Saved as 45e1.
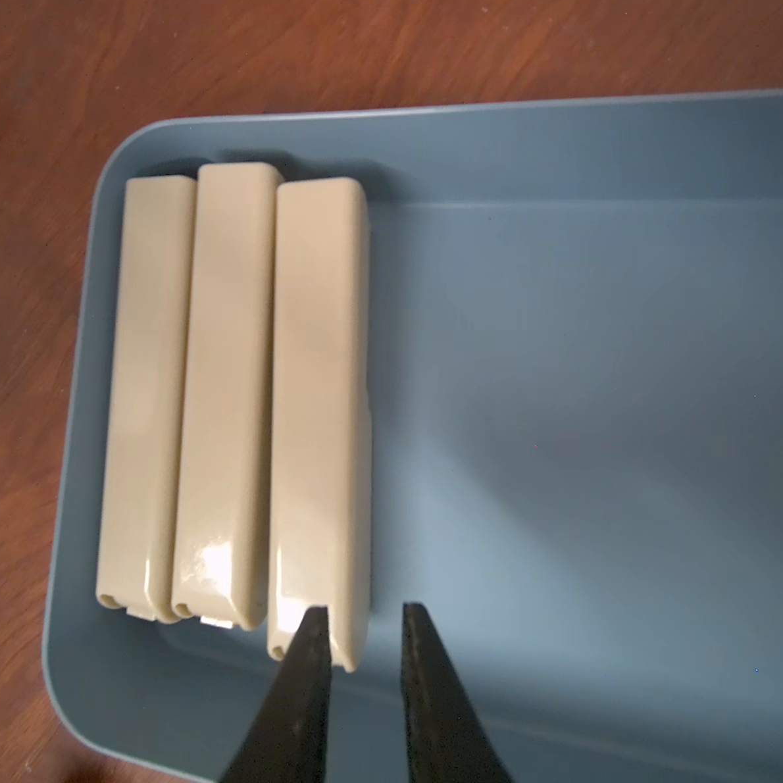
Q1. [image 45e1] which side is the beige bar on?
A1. left

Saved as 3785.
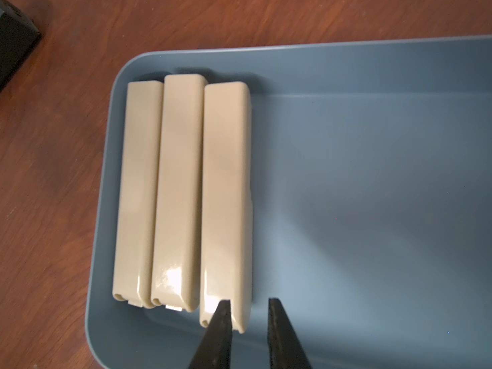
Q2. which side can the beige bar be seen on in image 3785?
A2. left

